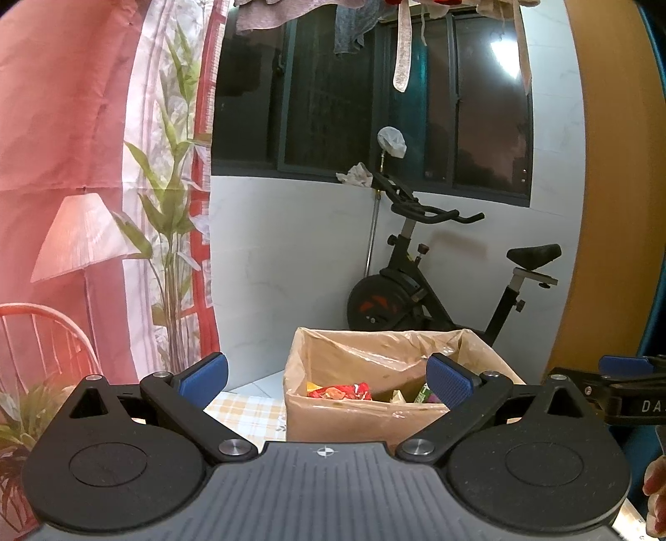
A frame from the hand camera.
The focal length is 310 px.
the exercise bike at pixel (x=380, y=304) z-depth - 61 inches
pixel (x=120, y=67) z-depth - 14 inches
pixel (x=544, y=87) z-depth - 39 inches
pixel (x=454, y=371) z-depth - 4 inches
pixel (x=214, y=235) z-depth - 45 inches
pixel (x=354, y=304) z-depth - 67 inches
